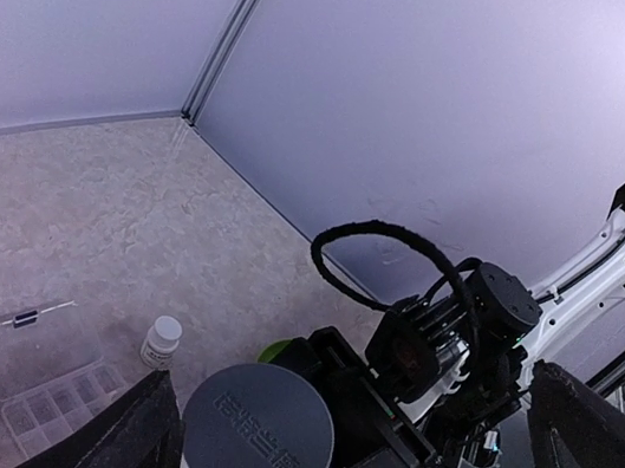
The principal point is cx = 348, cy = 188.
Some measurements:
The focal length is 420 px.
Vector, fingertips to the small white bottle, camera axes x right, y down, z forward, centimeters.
(-18.2, 9.7, 26.5)

